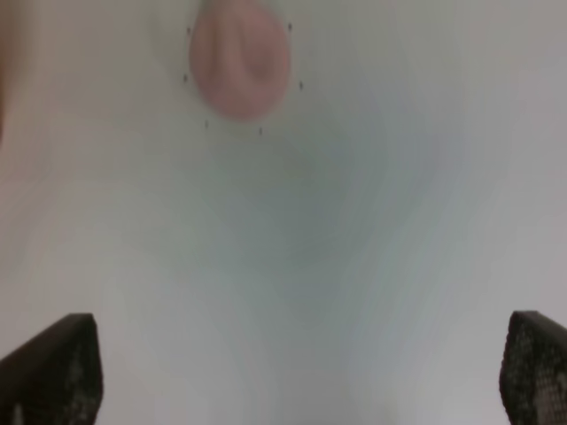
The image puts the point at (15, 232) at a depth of fourteen inches.
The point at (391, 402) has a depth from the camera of fourteen inches.
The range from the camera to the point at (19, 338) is fourteen inches.
